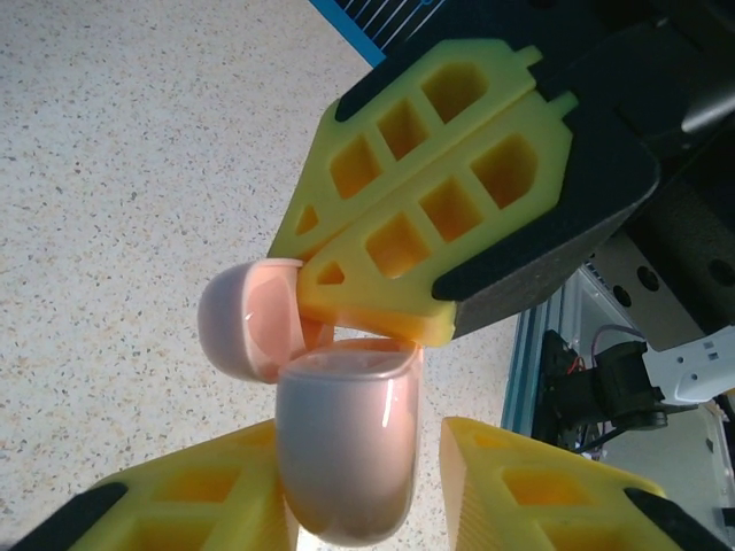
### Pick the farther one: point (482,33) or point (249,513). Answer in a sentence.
Checking point (482,33) against point (249,513), the farther from the camera turns out to be point (482,33).

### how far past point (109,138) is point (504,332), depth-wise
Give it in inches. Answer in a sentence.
Point (504,332) is more remote from the camera than point (109,138) by 8.7 inches.

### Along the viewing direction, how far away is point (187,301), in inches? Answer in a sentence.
From where the picture was taken, point (187,301) is about 12.9 inches away.

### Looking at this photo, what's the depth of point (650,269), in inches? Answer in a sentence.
The camera is separated from point (650,269) by 4.1 inches.

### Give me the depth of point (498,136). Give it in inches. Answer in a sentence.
Along the camera's viewing axis, point (498,136) is 3.0 inches out.

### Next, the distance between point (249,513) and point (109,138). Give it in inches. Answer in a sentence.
The estimated distance from point (109,138) to point (249,513) is 14.2 inches.

